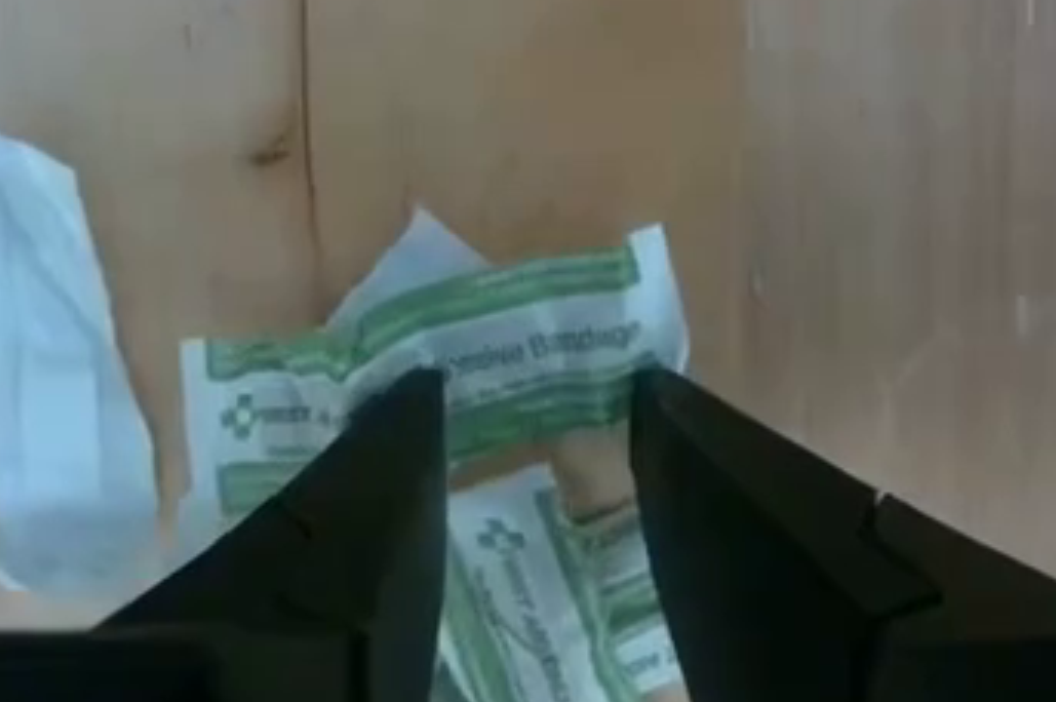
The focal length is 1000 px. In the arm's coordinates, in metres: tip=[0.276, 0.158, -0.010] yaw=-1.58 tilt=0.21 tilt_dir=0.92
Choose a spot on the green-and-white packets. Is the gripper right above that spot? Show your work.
Green-and-white packets: pixel (447, 349)
Going straight down, the gripper lands at: (567, 419)
Gap right in the image ≈ -0.012 m
Gap up in the image ≈ 0.008 m
Image right, in the arm's axes = (cos(yaw), sin(yaw)) = (cos(-1.58), sin(-1.58)) = (-0.009, -1.000)
Image up, in the arm's axes = (-sin(yaw), cos(yaw)) = (1.000, -0.009)
Move = gap right · image right + gap up · image up = -0.012 · (-0.009, -1.000) + 0.008 · (1.000, -0.009) = (0.008, 0.012) m
Target = tip + move = (0.276, 0.158) + (0.008, 0.012) = (0.284, 0.170) m
Length of the move = √(0.008² + 0.012²) = 0.014 m
Lined up (within 0.02 m)? 0.014 < 0.02, so yes
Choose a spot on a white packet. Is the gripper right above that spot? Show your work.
White packet: pixel (47, 364)
Going straight down, the gripper lands at: (567, 419)
Gap right in the image ≈ -0.059 m
Gap up in the image ≈ 0.004 m
Image right, in the arm's axes = (cos(yaw), sin(yaw)) = (cos(-1.58), sin(-1.58)) = (-0.009, -1.000)
Image up, in the arm's axes = (-sin(yaw), cos(yaw)) = (1.000, -0.009)
Move = gap right · image right + gap up · image up = -0.059 · (-0.009, -1.000) + 0.004 · (1.000, -0.009) = (0.005, 0.059) m
Target = tip + move = (0.276, 0.158) + (0.005, 0.059) = (0.281, 0.217) m
Length of the move = √(0.005² + 0.059²) = 0.059 m
Lined up (within 0.02 m)? 0.059 ≥ 0.02, so no
